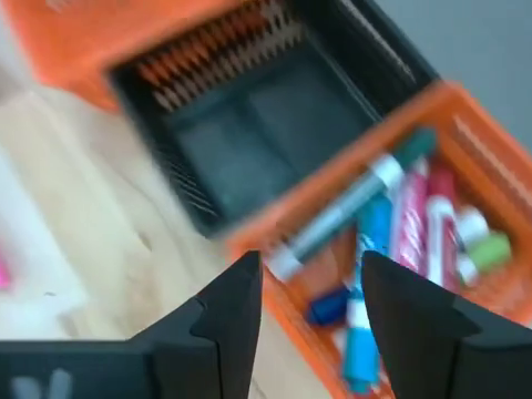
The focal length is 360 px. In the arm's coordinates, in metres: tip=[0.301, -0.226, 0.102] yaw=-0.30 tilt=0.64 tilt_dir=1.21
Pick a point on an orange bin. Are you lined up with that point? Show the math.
Orange bin: pixel (503, 182)
Where the gripper would land if lowered straight down: (292, 277)
Gap right in the image ≈ 0.120 m
Gap up in the image ≈ 0.053 m
Image right, in the arm's axes = (cos(yaw), sin(yaw)) = (cos(-0.30), sin(-0.30)) = (0.955, -0.296)
Image up, in the arm's axes = (-sin(yaw), cos(yaw)) = (0.296, 0.955)
Move = gap right × image right + gap up × image up = 0.120 × (0.955, -0.296) + 0.053 × (0.296, 0.955) = (0.130, 0.015) m
Goal = tip + move = (0.301, -0.226) + (0.130, 0.015) = (0.431, -0.211) m
Distance to move = √(0.130² + 0.015²) = 0.131 m
Lined up (within 0.02 m)? 0.131 ≥ 0.02, so no
